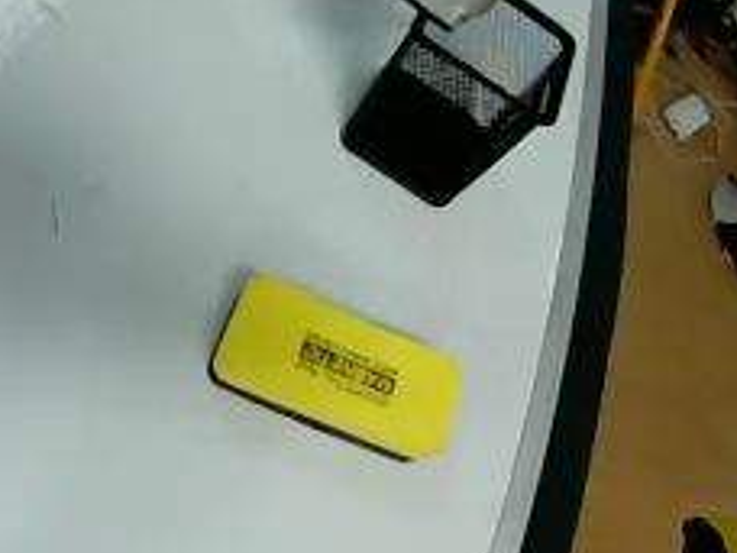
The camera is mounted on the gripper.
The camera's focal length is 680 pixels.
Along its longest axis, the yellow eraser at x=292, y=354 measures 108 mm.
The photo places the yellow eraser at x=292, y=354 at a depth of 289 mm.
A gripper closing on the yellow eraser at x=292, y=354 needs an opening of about 50 mm.
